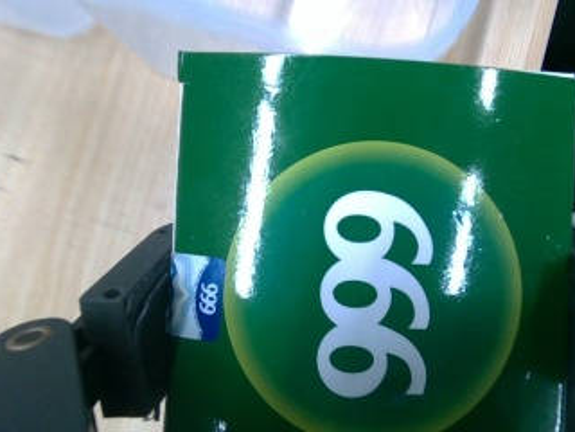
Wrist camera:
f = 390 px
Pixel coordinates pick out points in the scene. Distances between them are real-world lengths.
Report the point-to-point distance between point <552, 211> and point <274, 155>.
Answer:
5 cm
How far away does point <274, 155> sit from the point where this was shot?
Answer:
7 cm
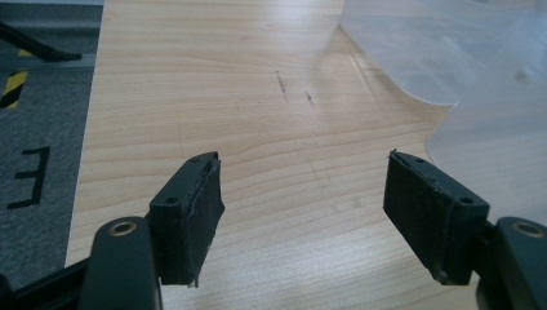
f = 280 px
Report the point-to-point distance between point <69, 18> and point <248, 261>.
Answer:
161 cm
How far away does point <426, 208> sit from the point where this was shot?
Answer:
8 cm
